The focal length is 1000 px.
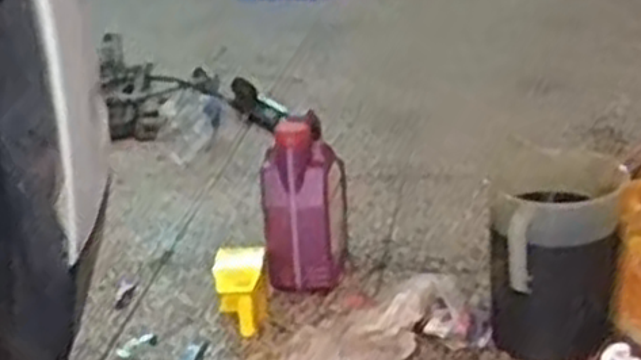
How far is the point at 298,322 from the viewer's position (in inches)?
58.46

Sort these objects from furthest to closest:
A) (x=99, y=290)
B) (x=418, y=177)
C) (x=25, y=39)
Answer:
(x=418, y=177) > (x=99, y=290) > (x=25, y=39)

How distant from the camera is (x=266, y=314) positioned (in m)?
1.502

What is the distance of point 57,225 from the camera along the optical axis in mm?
498

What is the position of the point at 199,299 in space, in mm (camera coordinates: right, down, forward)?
(-188, 186, 1539)

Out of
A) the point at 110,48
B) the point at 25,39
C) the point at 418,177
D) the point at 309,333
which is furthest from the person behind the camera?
the point at 110,48

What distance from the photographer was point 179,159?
2.015m

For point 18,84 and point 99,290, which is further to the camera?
point 99,290

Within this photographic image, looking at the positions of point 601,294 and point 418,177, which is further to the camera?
point 418,177

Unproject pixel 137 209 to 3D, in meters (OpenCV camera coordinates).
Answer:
(-0.335, 0.054, 1.822)

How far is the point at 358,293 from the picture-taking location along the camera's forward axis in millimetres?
1556

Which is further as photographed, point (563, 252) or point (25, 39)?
point (563, 252)

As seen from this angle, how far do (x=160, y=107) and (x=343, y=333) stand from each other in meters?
0.988

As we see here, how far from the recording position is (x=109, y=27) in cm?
250.0

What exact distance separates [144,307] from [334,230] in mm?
322

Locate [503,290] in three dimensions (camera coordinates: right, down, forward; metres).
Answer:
(0.244, 0.148, 1.330)

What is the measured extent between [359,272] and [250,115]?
0.681 metres

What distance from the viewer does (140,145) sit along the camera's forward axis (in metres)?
2.068

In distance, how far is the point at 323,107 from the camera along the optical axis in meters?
2.443

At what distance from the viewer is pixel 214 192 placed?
6.186 feet

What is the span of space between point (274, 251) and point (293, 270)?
4.5 cm

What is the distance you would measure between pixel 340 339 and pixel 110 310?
37.9cm

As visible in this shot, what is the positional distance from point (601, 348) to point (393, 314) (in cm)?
29.3
